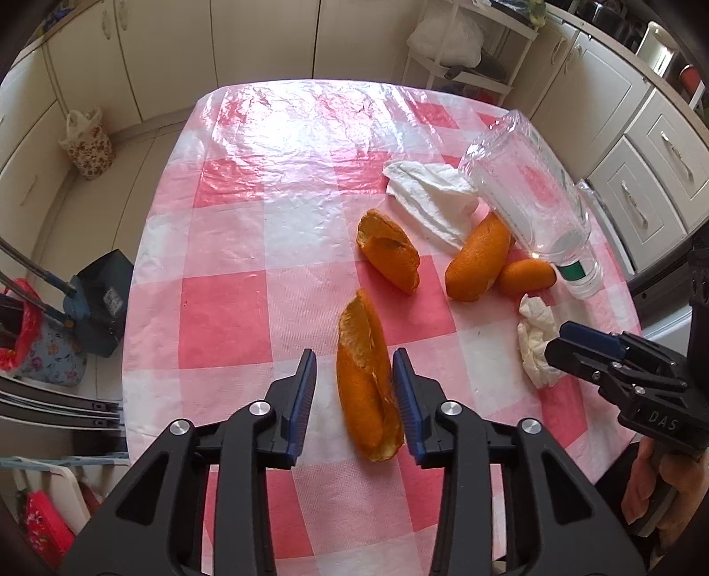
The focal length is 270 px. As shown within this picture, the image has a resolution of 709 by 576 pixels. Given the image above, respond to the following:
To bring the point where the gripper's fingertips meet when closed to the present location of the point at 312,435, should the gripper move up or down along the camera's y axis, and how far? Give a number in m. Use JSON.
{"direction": "down", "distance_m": 0.040}

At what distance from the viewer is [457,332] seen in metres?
0.161

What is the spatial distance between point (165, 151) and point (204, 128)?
2.818 ft

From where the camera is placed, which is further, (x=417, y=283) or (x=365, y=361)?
(x=417, y=283)

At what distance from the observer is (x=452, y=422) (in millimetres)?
70

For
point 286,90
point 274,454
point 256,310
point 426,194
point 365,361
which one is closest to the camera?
point 274,454

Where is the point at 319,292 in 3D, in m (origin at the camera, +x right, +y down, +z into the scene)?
(-0.019, 0.003, 0.158)

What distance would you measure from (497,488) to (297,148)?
29.6 centimetres

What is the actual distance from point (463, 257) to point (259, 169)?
165 mm

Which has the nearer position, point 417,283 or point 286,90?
point 417,283

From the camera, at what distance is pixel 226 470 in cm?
4.7

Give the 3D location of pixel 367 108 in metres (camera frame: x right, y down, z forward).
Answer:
(0.017, -0.199, 0.257)

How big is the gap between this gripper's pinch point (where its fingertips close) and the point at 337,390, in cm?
2.1

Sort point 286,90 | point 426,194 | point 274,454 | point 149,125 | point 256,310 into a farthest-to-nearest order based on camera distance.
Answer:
1. point 149,125
2. point 286,90
3. point 426,194
4. point 256,310
5. point 274,454

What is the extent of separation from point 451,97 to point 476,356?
359 mm

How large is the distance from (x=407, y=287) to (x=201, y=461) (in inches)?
5.40

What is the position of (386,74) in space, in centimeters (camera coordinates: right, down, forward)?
(13.1, -83.2, 82.0)

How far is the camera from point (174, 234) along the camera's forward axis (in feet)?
0.519

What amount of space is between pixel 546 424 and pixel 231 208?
0.892ft

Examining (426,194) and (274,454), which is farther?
(426,194)

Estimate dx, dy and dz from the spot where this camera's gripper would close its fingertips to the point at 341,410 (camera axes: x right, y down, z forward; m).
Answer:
(-0.005, 0.029, 0.001)

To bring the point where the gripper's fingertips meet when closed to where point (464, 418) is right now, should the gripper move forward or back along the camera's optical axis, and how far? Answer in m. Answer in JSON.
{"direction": "back", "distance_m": 0.060}

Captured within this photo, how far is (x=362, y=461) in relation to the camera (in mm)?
121

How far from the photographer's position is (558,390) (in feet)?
0.496

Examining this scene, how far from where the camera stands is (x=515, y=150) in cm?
12.7

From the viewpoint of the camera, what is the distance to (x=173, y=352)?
0.417 ft

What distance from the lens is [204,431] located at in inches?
2.53
